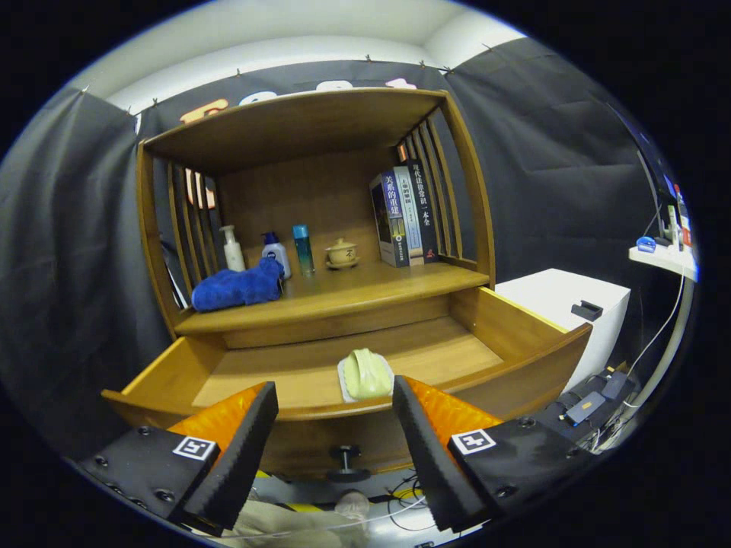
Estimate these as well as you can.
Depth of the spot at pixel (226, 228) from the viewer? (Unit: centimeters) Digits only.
56.5

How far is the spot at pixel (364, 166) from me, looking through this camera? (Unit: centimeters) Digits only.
67.1

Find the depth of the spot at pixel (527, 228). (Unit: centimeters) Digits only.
106.5

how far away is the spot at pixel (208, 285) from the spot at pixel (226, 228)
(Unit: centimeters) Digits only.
25.2

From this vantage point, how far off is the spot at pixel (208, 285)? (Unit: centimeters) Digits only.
38.5

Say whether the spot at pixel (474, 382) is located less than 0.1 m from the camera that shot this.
no

